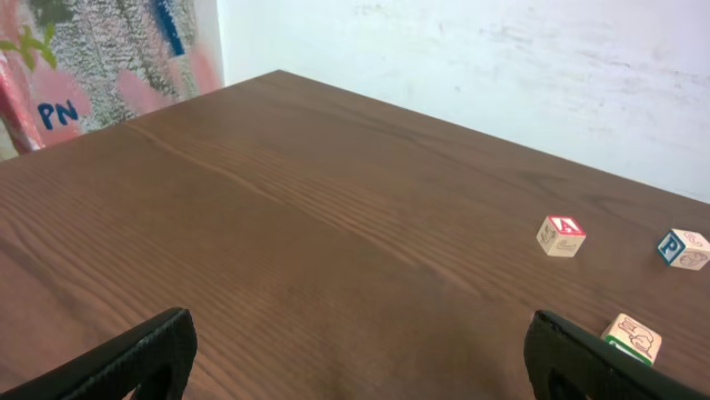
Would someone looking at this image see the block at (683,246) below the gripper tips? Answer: no
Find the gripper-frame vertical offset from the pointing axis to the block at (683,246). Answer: down 130 millimeters
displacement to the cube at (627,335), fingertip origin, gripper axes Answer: right 200 millimeters, down 133 millimeters and forward 123 millimeters
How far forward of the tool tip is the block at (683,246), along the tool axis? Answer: 237 millimeters
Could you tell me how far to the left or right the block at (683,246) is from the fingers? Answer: right 333 millimeters
